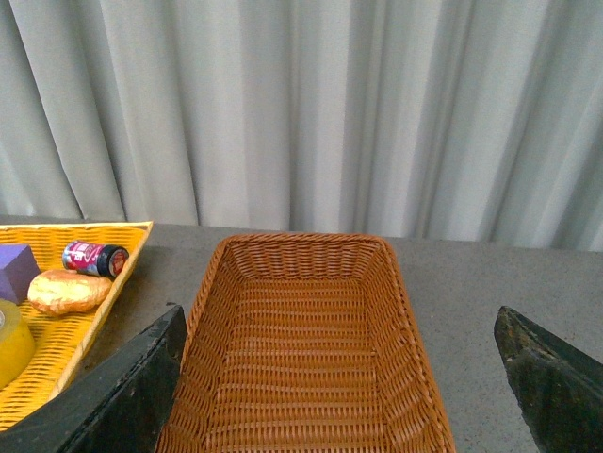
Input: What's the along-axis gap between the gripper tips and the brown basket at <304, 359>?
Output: 0.217 meters
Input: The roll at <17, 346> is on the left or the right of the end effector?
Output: Left
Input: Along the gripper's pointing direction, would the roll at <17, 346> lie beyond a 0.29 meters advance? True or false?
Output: False
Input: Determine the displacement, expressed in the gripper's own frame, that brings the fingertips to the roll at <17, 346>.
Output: 0.317 meters left, then 0.240 meters down, then 0.209 meters forward
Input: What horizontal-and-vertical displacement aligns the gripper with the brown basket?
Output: 0.006 meters left, then 0.266 meters down
